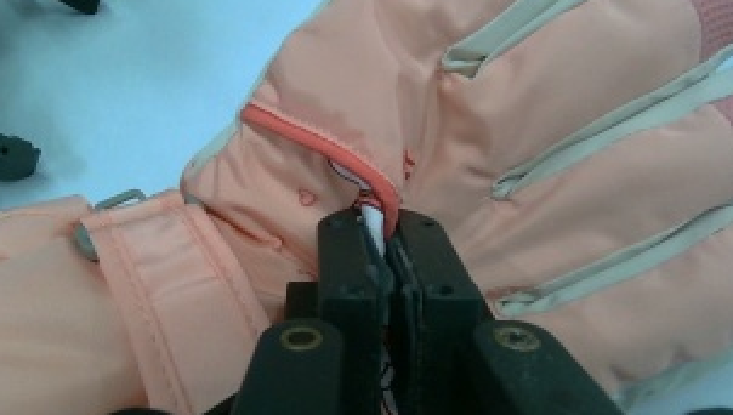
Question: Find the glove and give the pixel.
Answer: [496, 141]

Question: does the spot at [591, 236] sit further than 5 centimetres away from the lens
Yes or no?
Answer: Yes.

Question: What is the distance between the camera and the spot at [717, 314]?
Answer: ~9.7 centimetres.

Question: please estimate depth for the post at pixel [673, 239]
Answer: I can't tell, because I don't see any post.

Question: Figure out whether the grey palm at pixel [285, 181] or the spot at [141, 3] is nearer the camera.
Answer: I can't spot any grey palm.

